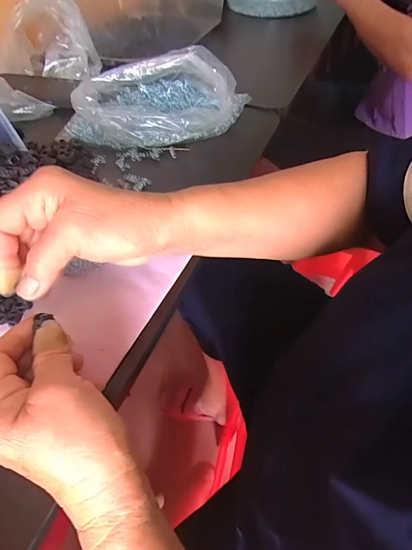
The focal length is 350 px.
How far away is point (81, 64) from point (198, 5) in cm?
27.9

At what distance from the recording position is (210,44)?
2.532 feet

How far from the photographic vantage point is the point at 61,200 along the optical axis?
22.0cm

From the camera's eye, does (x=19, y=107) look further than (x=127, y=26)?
No

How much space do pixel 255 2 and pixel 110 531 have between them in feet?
2.981

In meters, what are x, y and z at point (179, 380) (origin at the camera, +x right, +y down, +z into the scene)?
(-0.071, 0.284, 0.937)

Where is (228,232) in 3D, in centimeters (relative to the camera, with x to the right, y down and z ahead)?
(1.8, -3.4, 27.8)

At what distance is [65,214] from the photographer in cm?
21.5

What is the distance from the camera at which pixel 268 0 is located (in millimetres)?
722

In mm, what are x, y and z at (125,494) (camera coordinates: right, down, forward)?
(-44, 119, 188)

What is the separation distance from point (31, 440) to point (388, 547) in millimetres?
173

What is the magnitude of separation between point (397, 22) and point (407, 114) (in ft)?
0.582

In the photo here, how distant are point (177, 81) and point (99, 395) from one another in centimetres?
47.2

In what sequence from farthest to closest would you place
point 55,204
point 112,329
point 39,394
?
point 112,329 > point 55,204 > point 39,394

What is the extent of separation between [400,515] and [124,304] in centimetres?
23.8

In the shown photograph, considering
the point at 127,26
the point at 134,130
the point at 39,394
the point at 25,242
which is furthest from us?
the point at 127,26

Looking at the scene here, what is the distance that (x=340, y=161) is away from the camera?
32.9 cm

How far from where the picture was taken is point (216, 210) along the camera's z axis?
26.9 cm

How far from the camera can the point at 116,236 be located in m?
0.227

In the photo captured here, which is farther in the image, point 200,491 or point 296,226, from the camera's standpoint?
point 200,491

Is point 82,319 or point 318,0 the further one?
point 318,0

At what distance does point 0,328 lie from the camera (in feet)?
0.993

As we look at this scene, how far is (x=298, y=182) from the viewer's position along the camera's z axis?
31.0 centimetres
